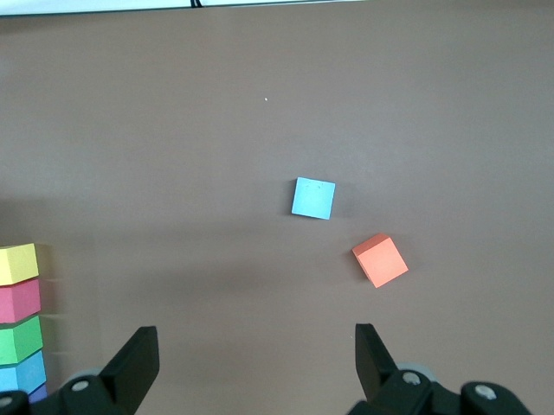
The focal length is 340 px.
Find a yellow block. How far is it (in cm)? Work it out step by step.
Pixel: (18, 259)
Opposite edges: (15, 246), (19, 281)
Size in pixels = sqrt((19 - 15)^2 + (281 - 246)^2) = 35 px
Actual size: about 6.1 cm
Depth = focal length * actual size / size in pixels = 340 * 6.1 / 35 = 59.3 cm
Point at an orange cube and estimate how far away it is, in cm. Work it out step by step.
Pixel: (377, 255)
Opposite edges: (369, 240), (391, 279)
Size in pixels = sqrt((391 - 369)^2 + (279 - 240)^2) = 45 px
Actual size: about 7.4 cm
Depth = focal length * actual size / size in pixels = 340 * 7.4 / 45 = 55.9 cm
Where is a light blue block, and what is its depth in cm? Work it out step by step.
Pixel: (314, 194)
Opposite edges: (294, 195), (331, 201)
Size in pixels = sqrt((331 - 294)^2 + (201 - 195)^2) = 37 px
Actual size: about 6.1 cm
Depth = focal length * actual size / size in pixels = 340 * 6.1 / 37 = 56.1 cm
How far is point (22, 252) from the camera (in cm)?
57.8
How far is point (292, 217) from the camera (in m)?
0.596
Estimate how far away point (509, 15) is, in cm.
56.6
